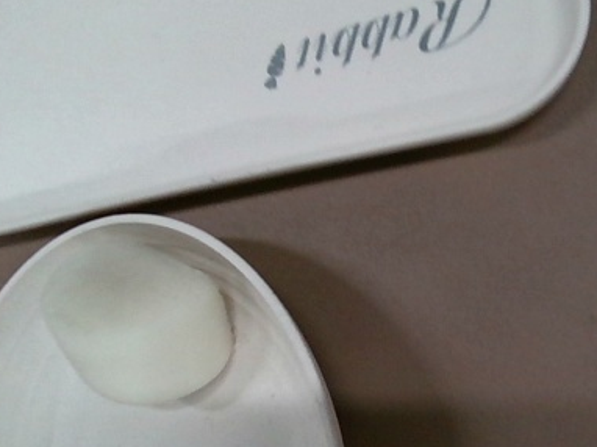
If you had to point to where the bun is, would you point right or left of centre?
left
Does the bun appear somewhere other than right of the photo's centre?
yes
